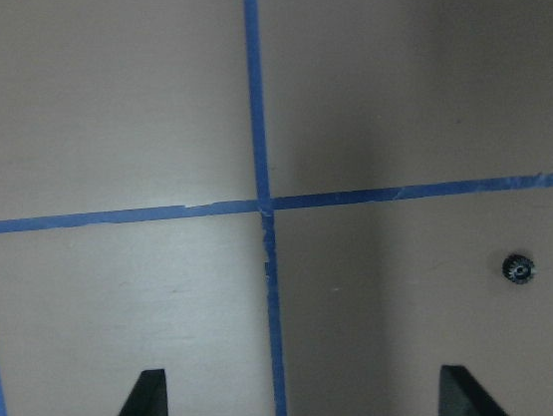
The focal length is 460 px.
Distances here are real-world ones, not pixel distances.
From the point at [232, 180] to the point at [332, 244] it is nine centimetres.
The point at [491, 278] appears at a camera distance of thirty-five centimetres.
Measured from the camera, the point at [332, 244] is thirty-four centimetres away.
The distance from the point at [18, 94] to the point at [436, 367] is thirty-seven centimetres.
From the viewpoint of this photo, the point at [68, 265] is thirty-four centimetres away.
